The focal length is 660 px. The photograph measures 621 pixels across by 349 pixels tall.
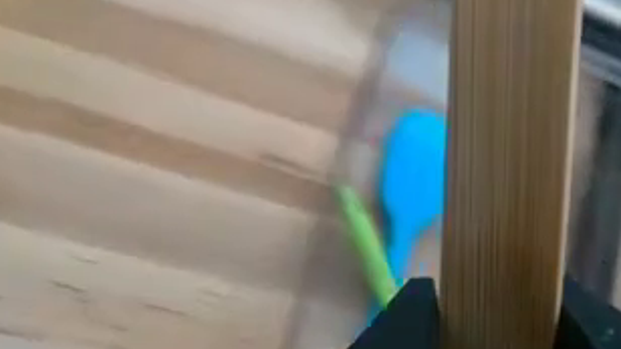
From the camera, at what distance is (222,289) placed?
338mm

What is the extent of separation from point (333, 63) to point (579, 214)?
172 mm

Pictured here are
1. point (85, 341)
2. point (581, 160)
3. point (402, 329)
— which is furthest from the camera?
point (581, 160)

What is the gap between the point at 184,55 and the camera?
0.35 m

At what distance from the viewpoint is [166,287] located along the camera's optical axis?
1.096 ft

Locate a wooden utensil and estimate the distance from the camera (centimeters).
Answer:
(519, 109), 8.1 centimeters

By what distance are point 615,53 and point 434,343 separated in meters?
0.37

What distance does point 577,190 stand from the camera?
0.38 m

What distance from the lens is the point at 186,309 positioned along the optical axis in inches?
13.15

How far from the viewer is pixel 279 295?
34.2 cm

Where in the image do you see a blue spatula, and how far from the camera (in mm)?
(412, 174), 360 mm

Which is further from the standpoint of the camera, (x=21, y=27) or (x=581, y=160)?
(x=581, y=160)

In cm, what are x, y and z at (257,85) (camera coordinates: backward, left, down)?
(-35.8, 2.6, -4.7)

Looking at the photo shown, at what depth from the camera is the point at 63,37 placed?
34.5 centimetres

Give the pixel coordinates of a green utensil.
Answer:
(367,249)

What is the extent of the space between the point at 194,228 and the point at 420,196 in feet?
0.39

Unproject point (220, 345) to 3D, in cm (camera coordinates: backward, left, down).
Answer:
(-33.3, 4.3, 8.5)

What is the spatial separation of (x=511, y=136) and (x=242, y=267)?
27.2 centimetres

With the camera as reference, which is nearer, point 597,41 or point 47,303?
point 47,303

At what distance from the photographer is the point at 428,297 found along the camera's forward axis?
0.306 ft
